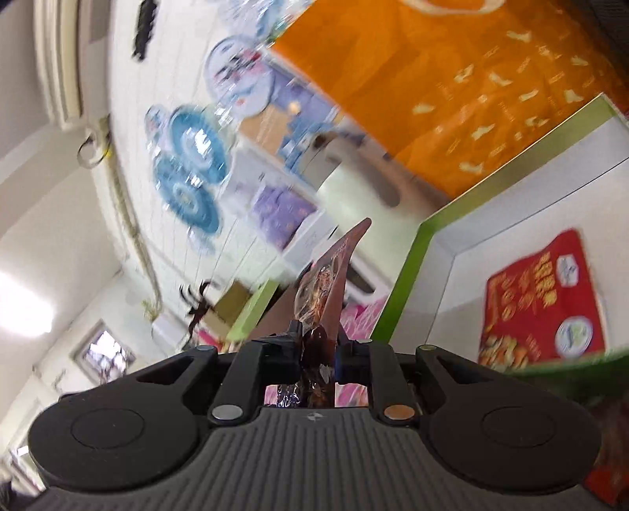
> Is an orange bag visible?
Yes.
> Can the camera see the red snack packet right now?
Yes.
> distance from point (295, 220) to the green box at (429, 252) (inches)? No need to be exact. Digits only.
13
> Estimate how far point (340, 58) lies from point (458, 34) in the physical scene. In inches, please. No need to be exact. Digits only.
5
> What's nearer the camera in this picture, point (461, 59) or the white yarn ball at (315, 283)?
Can't see any white yarn ball.
